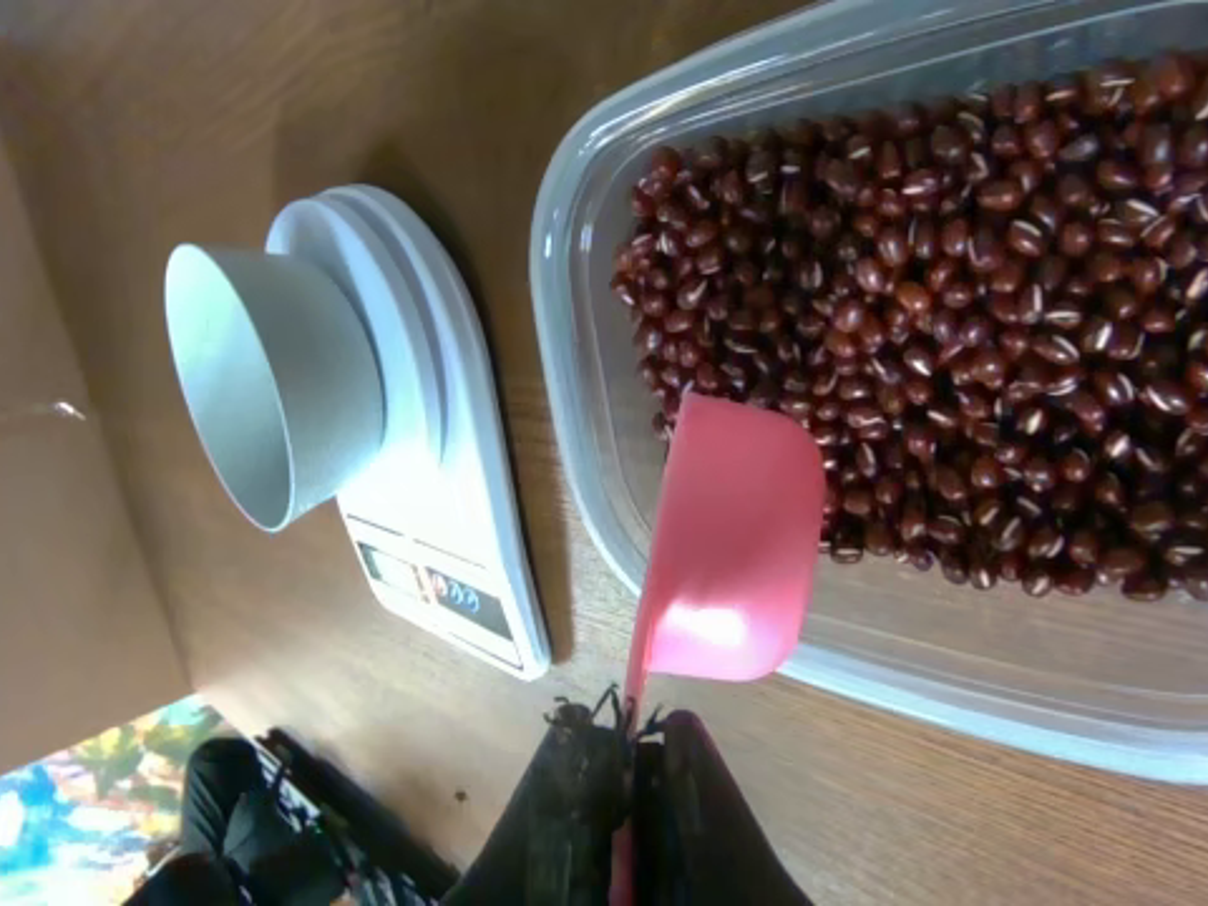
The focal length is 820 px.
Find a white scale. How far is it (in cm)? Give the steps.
Pixel: (431, 502)
Endpoints: (346, 188), (476, 656)
Size in the image = sqrt((476 - 346)^2 + (656 - 188)^2) = 486 px
Physical size: about 22.3 cm
Depth = focal length * physical size / size in the image = 820 * 22.3 / 486 = 37.6 cm
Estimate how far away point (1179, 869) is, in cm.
19.6
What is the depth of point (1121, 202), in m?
0.135
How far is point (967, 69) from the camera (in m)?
0.130
